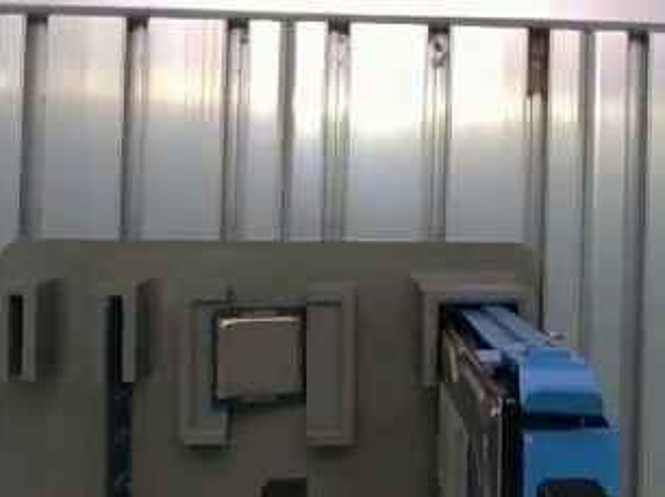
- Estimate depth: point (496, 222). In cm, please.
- 34.1cm
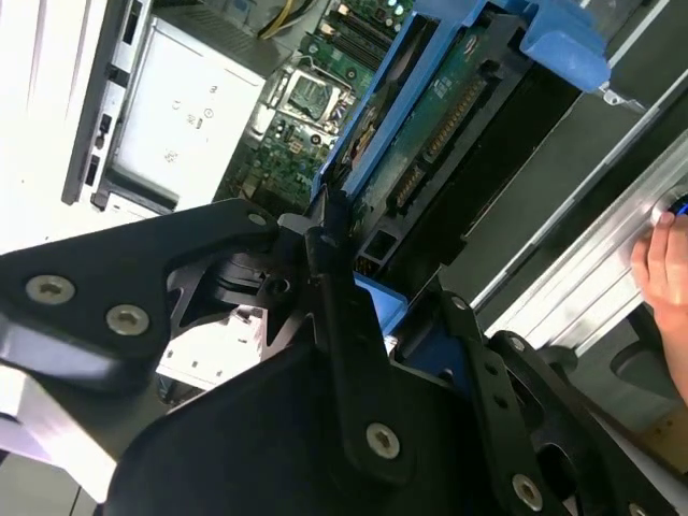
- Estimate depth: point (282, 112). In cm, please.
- 42.8cm
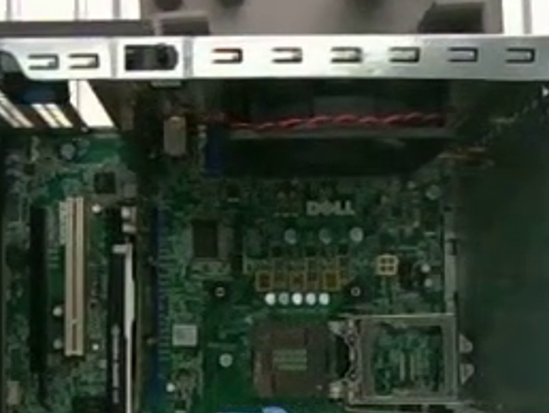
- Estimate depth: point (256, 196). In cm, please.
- 47.2cm
